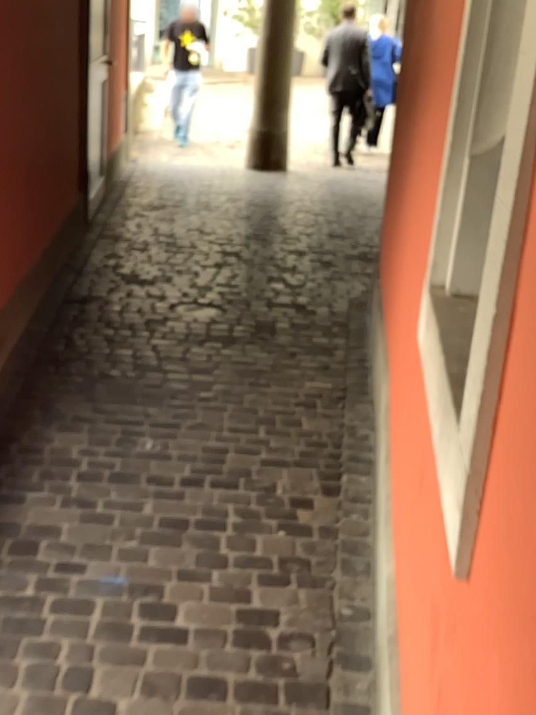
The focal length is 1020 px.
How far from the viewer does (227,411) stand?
3.70m

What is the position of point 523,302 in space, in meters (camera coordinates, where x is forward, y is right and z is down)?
(0.98, 0.24, -0.05)

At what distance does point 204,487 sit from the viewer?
3.09m

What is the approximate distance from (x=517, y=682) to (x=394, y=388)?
161cm

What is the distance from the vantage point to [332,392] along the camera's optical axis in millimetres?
3998

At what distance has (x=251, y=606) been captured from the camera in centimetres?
247

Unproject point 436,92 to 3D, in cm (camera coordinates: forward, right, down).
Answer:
(284, 47, -73)

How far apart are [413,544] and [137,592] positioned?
880 mm

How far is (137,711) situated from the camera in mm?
2049

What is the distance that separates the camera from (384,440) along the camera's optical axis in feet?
7.76

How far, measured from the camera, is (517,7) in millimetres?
1473

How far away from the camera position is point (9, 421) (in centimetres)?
348

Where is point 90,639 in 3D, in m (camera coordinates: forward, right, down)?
(2.27, -0.40, 0.63)

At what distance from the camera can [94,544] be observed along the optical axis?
8.85 feet
